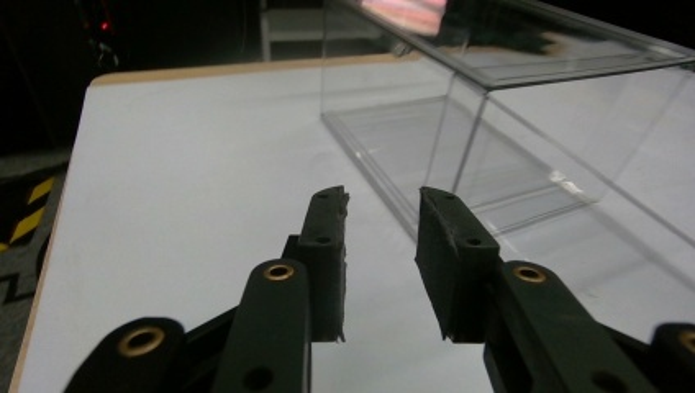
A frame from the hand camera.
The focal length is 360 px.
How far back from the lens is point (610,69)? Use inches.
About 6.6 inches.
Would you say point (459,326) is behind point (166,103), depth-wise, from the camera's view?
No.
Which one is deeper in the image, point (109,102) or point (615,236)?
Point (109,102).
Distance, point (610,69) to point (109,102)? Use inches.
About 14.7 inches.
